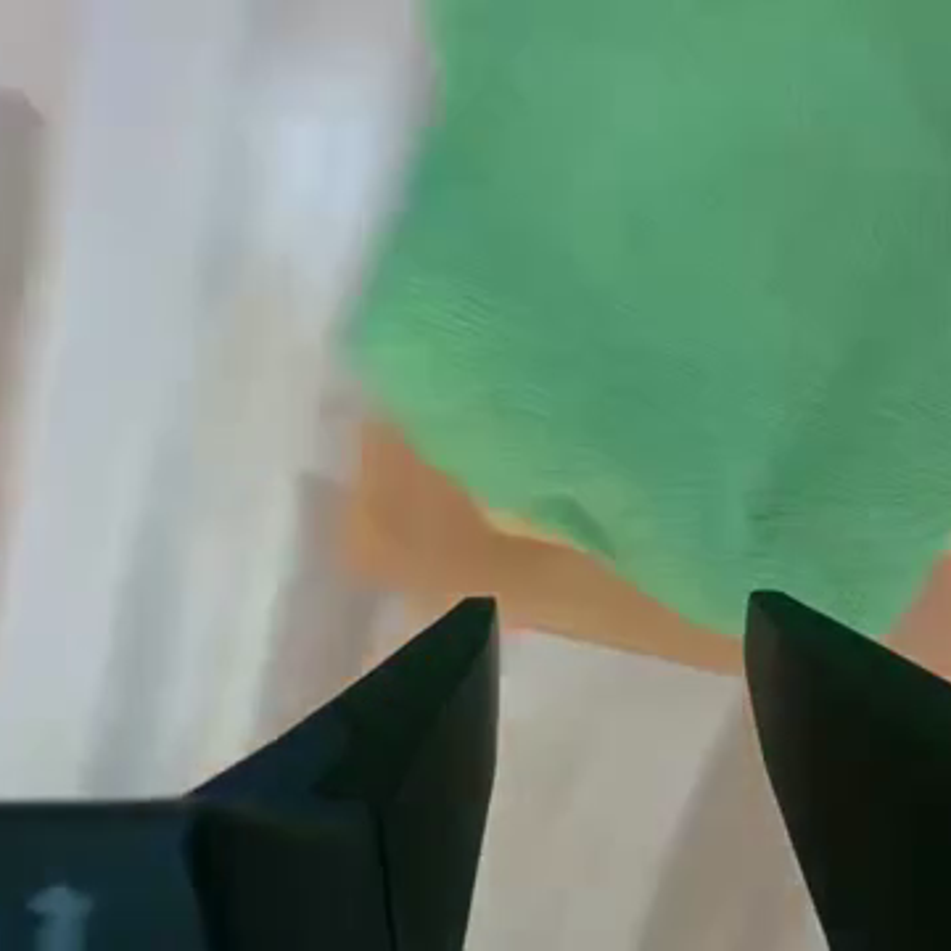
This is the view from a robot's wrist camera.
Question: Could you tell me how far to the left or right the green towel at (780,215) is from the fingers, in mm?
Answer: right by 38 mm

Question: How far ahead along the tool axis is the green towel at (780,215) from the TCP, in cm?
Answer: roughly 8.2 cm

